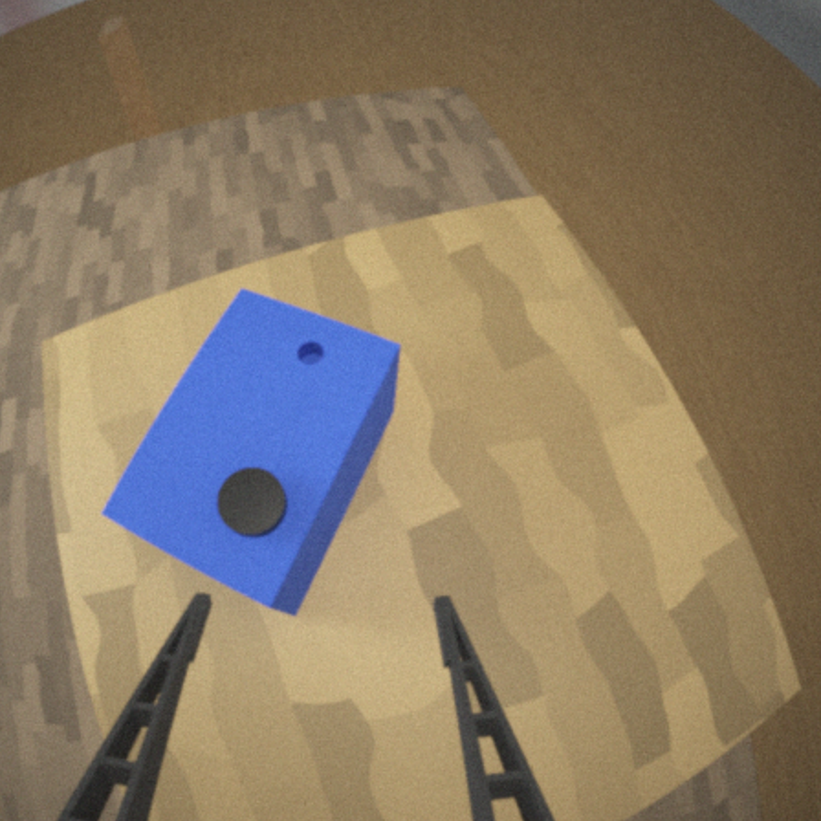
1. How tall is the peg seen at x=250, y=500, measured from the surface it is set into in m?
0.007 metres.
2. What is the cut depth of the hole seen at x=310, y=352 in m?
0.010 metres.
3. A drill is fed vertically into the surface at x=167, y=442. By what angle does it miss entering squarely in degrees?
0 deg.
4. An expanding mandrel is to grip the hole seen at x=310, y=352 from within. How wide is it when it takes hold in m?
0.011 metres.
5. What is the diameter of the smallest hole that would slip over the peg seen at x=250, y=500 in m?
0.025 metres.
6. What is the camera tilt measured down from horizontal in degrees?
64 deg.
